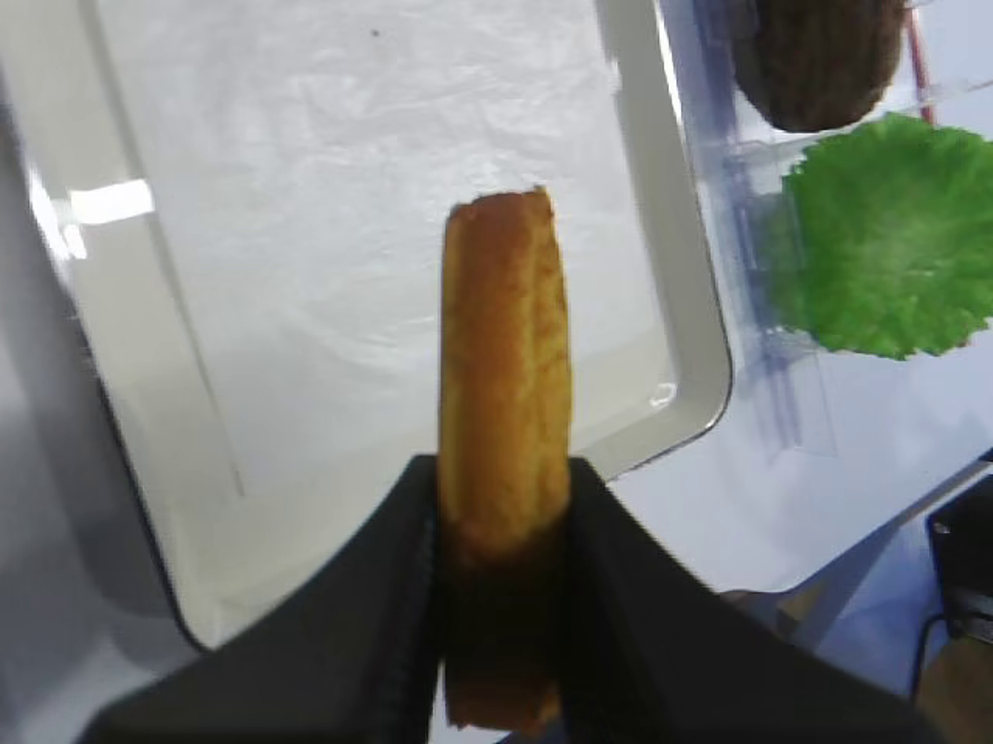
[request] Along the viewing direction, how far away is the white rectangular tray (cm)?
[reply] 27.7
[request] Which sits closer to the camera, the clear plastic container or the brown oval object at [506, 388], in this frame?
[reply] brown oval object
